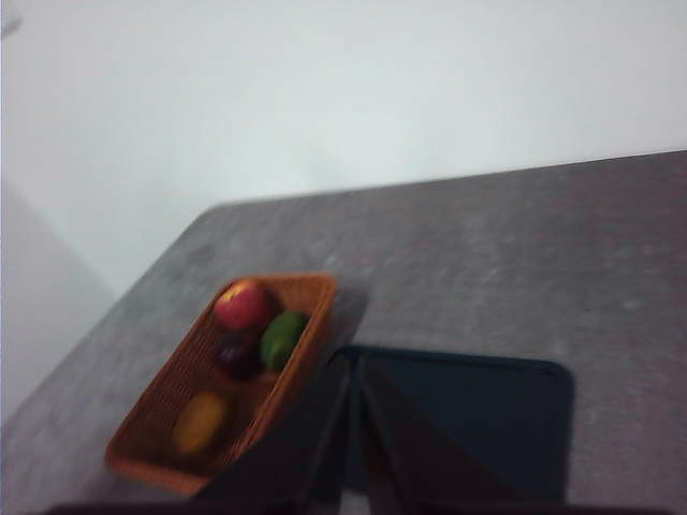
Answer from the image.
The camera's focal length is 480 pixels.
Which one is closer up, the red apple seen at (244, 306) or the spot at pixel (661, 468)?

the spot at pixel (661, 468)

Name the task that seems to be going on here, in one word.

Sorting

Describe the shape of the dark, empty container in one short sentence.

It is rectangular with rounded corners.

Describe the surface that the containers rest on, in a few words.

A mottled grey surface

